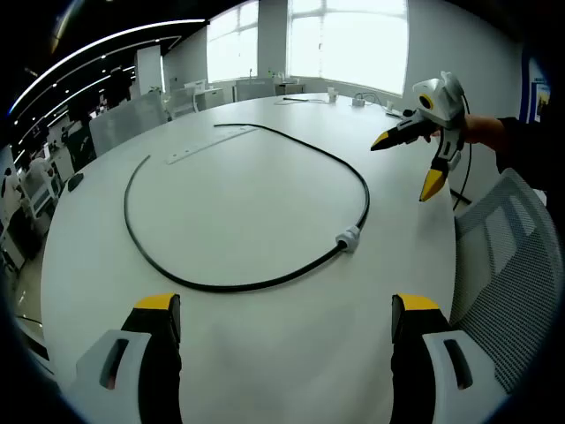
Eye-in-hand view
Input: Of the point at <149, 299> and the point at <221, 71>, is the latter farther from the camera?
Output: yes
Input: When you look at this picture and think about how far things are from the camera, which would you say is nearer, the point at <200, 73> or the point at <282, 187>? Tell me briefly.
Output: The point at <282, 187> is closest.
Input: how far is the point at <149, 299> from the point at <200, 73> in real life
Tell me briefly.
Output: approx 565.3 cm
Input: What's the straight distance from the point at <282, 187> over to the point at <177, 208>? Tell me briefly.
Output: 17.2 cm or so.
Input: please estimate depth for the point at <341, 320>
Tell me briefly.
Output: 14.6 cm or so.
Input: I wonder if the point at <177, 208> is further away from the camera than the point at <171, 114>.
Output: no
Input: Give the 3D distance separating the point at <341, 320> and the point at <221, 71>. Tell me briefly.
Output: The distance is about 493.7 cm.
